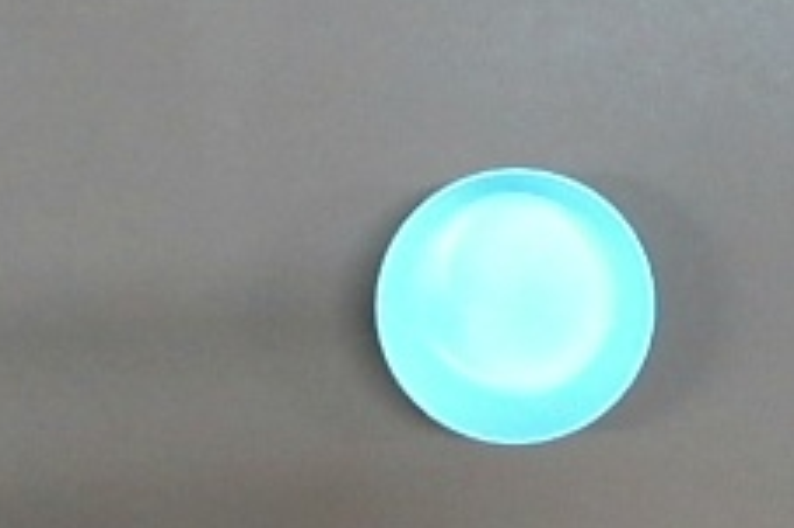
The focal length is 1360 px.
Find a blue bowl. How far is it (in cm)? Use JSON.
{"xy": [519, 281], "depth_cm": 62.1}
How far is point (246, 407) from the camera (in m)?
0.637
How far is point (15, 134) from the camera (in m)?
0.618
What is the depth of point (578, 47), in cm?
60.7
